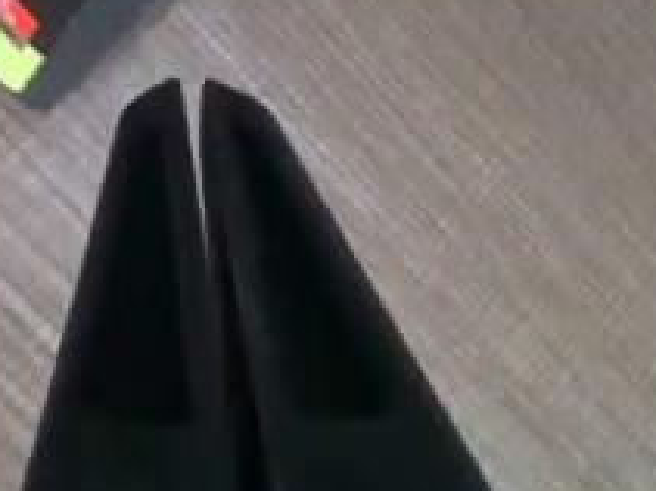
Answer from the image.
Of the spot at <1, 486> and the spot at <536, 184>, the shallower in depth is the spot at <1, 486>.
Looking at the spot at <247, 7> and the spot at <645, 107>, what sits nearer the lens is the spot at <247, 7>.
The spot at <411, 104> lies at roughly 0.23 meters from the camera.
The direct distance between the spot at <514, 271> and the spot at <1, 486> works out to 0.12 meters.
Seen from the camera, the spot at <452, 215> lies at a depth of 0.23 meters.
